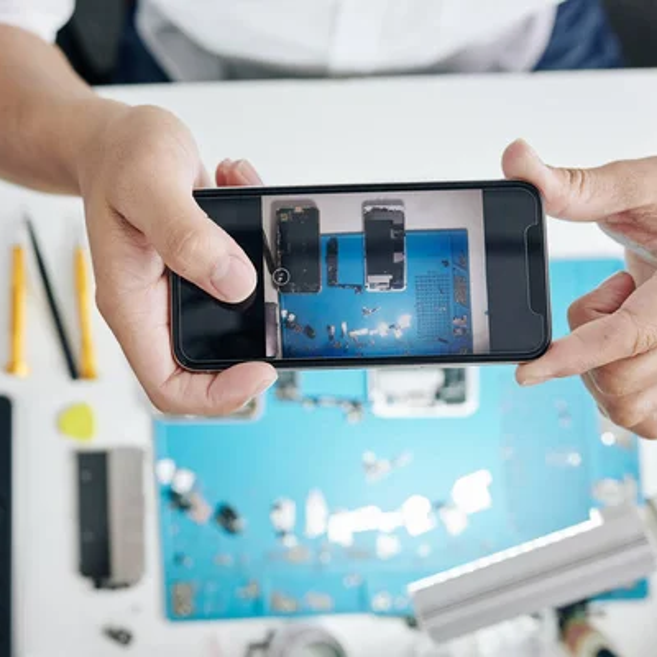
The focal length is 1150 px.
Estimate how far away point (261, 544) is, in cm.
79.2
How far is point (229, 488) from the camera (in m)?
0.794
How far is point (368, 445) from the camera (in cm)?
78.7
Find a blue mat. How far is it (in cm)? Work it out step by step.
Pixel: (426, 472)
Opposite edges: (165, 551), (633, 442)
Size in the image = sqrt((633 - 165)^2 + (551 - 442)^2) = 481 px
True size ≈ 32.9 cm
Depth = focal length * true size / size in the image = 1150 * 32.9 / 481 = 78.7 cm
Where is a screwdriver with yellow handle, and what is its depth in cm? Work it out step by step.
Pixel: (84, 311)
Opposite edges: (81, 232), (89, 380)
Size in the image = sqrt((89 - 81)^2 + (380 - 232)^2) = 148 px
True size ≈ 10.3 cm
Depth = focal length * true size / size in the image = 1150 * 10.3 / 148 = 80.0 cm
